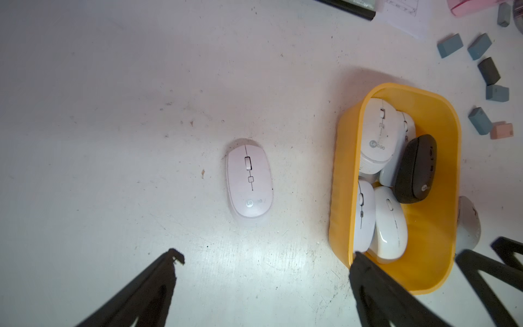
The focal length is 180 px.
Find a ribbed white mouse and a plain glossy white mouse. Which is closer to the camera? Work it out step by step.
Ribbed white mouse: at (365, 205), depth ~ 25.4 cm
Plain glossy white mouse: at (249, 181), depth ~ 22.5 cm
Depths: 22.5 < 25.4
Closer to the camera: plain glossy white mouse
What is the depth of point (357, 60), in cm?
29.5
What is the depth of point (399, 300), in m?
0.06
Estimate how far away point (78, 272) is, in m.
0.21
